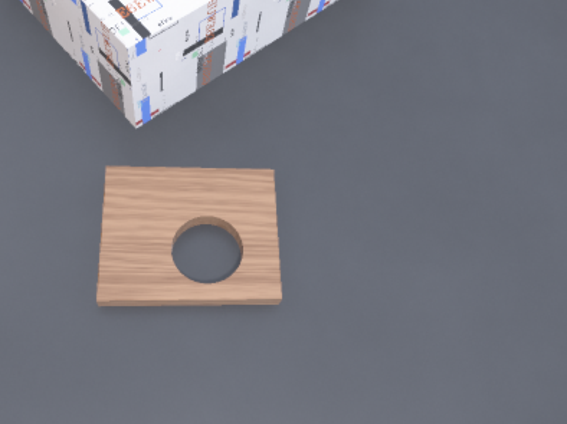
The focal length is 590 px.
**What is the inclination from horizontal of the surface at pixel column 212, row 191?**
0°.

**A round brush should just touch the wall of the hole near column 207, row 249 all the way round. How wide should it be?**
3 cm.

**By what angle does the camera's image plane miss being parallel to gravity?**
64°.

